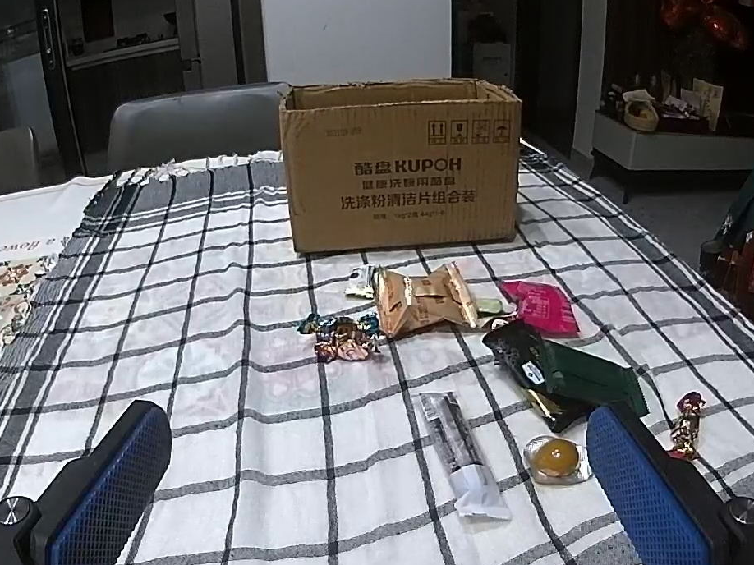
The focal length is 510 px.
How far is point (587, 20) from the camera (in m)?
2.462
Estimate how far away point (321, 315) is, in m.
0.434
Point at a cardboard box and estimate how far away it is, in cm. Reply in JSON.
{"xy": [405, 163], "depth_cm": 47.8}
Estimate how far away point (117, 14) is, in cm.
318.8
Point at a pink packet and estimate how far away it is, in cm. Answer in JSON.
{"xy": [541, 305], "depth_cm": 39.5}
